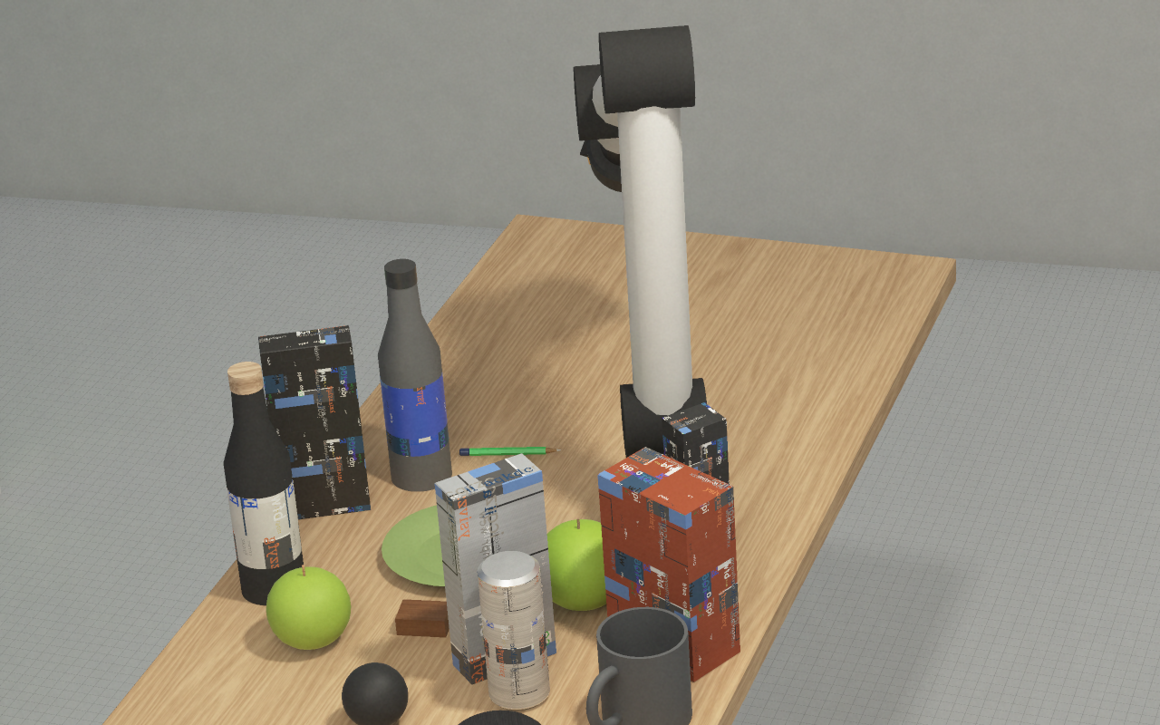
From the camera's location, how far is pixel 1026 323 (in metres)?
4.882

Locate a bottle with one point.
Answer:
[259,489]

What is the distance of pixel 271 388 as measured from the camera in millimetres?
2701

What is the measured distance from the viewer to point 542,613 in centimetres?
245.0

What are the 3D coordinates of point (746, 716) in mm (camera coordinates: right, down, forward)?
(228, 485, 3958)

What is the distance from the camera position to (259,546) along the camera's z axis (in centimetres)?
261.5

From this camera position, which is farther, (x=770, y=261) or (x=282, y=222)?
(x=282, y=222)

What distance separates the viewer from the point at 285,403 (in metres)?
2.711

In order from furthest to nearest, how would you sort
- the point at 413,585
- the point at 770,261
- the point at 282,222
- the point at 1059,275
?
1. the point at 282,222
2. the point at 1059,275
3. the point at 770,261
4. the point at 413,585

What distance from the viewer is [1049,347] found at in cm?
480.6

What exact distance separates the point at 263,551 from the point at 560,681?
1.012 feet

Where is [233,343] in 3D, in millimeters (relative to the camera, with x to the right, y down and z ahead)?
(-599, -32, 4996)

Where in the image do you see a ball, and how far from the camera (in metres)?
(374, 694), 2.435 metres

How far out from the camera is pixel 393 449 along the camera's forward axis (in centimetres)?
279.3

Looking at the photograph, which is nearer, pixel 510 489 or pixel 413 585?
pixel 510 489

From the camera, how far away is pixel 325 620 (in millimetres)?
2544

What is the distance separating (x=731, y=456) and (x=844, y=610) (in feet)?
4.551

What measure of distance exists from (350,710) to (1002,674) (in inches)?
68.90

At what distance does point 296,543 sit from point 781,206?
8.615ft
